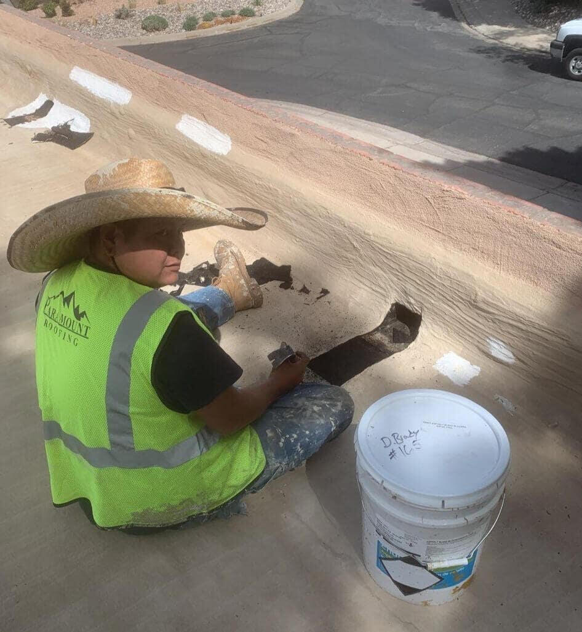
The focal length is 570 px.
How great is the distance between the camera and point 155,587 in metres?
2.00

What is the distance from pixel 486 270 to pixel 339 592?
1.49 m

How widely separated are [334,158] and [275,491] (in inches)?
70.8

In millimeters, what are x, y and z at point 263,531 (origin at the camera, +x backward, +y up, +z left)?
(-2168, -824, 105)

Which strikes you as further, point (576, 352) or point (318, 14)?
point (318, 14)

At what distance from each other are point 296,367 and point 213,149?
2.16 meters

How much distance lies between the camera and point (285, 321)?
10.6ft

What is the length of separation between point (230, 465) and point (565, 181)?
6.03 m

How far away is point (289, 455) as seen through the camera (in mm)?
2156

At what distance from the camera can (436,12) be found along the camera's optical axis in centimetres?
1562

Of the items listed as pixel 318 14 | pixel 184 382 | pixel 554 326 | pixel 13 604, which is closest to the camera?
pixel 184 382

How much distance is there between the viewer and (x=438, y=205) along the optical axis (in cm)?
268

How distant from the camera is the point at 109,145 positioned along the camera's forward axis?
16.3ft

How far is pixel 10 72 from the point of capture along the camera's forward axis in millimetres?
6254

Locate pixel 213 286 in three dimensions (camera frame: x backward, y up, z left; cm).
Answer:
(-324, 17, 44)

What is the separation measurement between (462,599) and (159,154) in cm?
366

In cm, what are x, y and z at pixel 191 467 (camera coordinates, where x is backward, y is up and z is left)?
(-186, -50, 33)

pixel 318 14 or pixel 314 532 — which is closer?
pixel 314 532

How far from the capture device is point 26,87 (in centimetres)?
606

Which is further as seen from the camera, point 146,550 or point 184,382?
point 146,550

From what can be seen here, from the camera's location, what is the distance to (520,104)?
900cm

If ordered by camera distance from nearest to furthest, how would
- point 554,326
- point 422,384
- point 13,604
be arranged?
point 13,604 → point 554,326 → point 422,384

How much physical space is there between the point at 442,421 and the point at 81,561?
1419 millimetres
